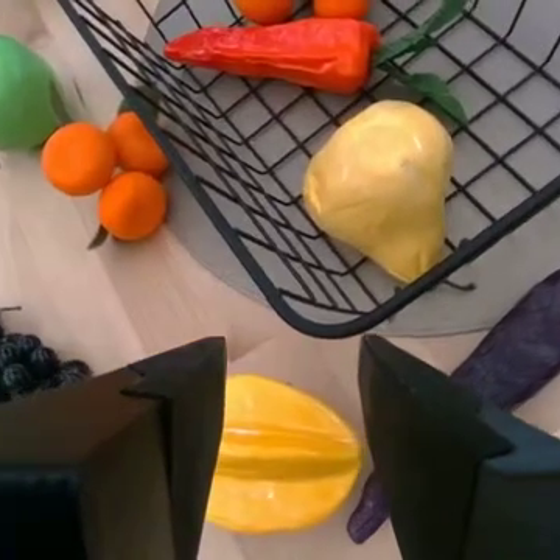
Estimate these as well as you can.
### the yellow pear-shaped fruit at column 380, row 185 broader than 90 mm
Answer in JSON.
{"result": false}

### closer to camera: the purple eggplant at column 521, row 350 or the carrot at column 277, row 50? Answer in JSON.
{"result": "purple eggplant"}

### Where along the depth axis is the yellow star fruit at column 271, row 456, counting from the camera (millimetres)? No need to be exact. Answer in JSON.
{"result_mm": 204}

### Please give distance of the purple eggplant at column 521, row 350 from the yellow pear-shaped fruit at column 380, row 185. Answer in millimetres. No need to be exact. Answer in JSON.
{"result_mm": 91}

